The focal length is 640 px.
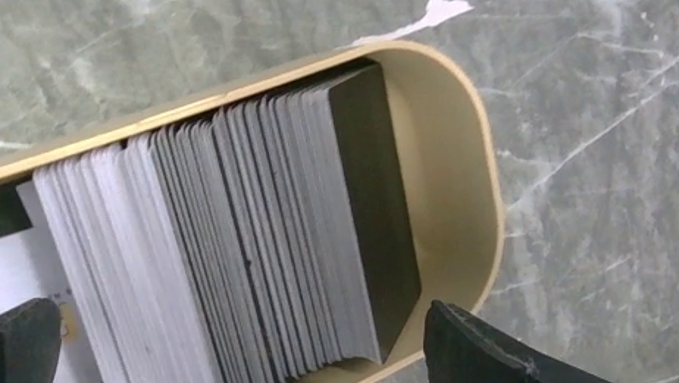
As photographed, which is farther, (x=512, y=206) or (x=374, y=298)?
(x=512, y=206)

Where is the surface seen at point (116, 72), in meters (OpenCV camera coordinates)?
(-0.069, -0.037, 0.194)

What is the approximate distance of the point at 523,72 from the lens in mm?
277

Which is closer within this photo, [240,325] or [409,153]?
[240,325]

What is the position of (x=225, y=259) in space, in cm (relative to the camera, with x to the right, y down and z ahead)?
(-3.2, 1.9, 17.4)

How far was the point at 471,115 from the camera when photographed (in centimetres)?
21.0

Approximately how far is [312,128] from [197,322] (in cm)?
6.3

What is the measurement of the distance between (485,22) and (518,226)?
87mm

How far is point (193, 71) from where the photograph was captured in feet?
0.676

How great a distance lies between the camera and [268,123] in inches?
6.90

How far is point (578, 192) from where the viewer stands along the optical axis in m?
0.302

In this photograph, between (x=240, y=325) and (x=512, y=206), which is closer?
(x=240, y=325)

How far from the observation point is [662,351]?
35.1 cm

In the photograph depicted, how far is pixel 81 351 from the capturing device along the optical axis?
0.608 ft

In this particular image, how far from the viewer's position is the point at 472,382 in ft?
0.374

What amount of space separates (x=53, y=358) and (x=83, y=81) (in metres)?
0.090

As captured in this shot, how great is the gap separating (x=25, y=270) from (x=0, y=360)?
0.072 meters

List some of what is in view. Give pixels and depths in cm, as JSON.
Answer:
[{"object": "credit cards", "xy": [216, 256], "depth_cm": 17.3}]
